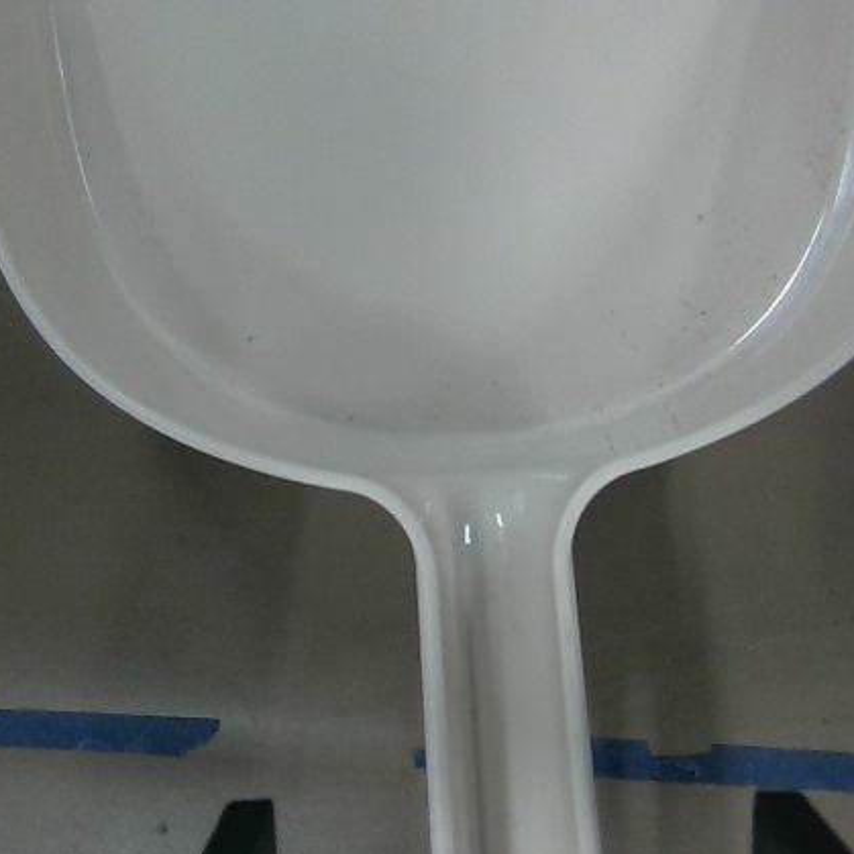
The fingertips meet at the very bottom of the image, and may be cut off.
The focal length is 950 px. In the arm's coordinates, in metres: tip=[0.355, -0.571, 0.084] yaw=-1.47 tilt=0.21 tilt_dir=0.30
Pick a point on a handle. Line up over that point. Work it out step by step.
Handle: at (498, 675)
Going straight down, the gripper lands at: (506, 817)
Offset right in the image ≈ -0.001 m
Offset up in the image ≈ 0.024 m
Image right, in the arm's axes = (cos(yaw), sin(yaw)) = (cos(-1.47), sin(-1.47)) = (0.101, -0.995)
Image up, in the arm's axes = (-sin(yaw), cos(yaw)) = (0.995, 0.101)
Move = offset right · image right + offset up · image up = -0.001 · (0.101, -0.995) + 0.024 · (0.995, 0.101) = (0.024, 0.003) m
New position = tip + move = (0.355, -0.571) + (0.024, 0.003) = (0.379, -0.568) m
Distance to move = √(0.024² + 0.003²) = 0.024 m
Lined up before moving (within 0.02 m)? 0.024 ≥ 0.02, so no
